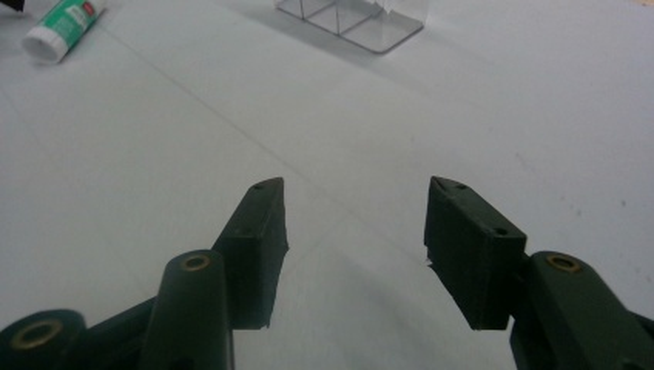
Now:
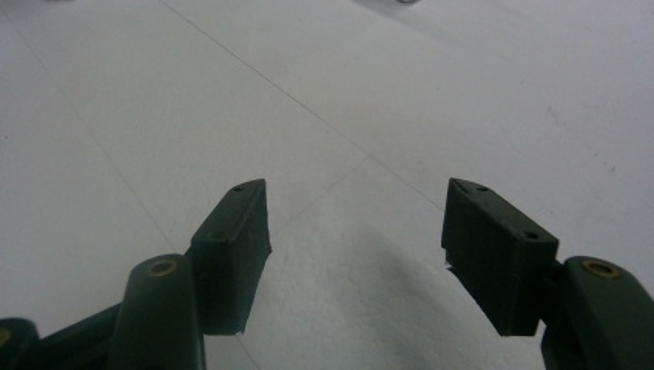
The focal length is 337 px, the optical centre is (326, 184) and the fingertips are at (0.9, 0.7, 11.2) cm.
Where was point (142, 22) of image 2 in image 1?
[129, 83]
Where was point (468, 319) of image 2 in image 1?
out of view
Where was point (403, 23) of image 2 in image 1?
[377, 74]
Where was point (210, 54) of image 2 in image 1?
[194, 113]
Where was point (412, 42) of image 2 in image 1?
[386, 92]
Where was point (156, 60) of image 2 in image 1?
[142, 121]
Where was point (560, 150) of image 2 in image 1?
[529, 195]
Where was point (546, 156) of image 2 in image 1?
[517, 202]
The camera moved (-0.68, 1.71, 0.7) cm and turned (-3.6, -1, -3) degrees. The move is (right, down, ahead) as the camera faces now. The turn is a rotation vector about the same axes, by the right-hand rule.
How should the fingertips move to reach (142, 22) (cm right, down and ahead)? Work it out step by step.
Match in image 1: (129, 83)
Lens distortion: small
With the camera's turn undone = (129, 83) rotated by (3.6, 1, 3) degrees = (139, 50)
Shift in y = 50 - 22 = 28 px
Pixels from centre = 50 - 184 = -134 px
Depth = (focal length * move down - pixels from centre * move ahead) / shift = (337 * 1.71 - (-134) * 0.7) / 28 = (576.27 - (-93.8)) / 28 = 670.07 / 28 = 23.9 cm
Right of the camera ≈ -13.2 cm
Down from the camera ≈ -11.7 cm
From the fingertips = (right, down, depth) - fingertips = (-13.2, -11.7, 23.9) - (0.9, 0.7, 11.2) = (-14.1, -12.4, 12.7) cm
Would closing now pinch that exact spot? no
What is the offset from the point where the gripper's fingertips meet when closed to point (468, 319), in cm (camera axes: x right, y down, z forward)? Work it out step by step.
Match in image 1: out of view, so can't triangulate
Estimated depth ≈ 11.8 cm
Right of the camera = (x - centre x) * depth / focal length = (468 - 326) * 11.8 / 337 = 5.0 cm
Down from the camera = (y - centre y) * depth / focal length = (319 - 184) * 11.8 / 337 = 4.7 cm
From the fingertips = (right, down, depth) - fingertips = (5.0, 4.7, 11.8) - (0.9, 0.7, 11.2) = (4.1, 4.0, 0.6) cm
Would closing now pinch that exact spot? no
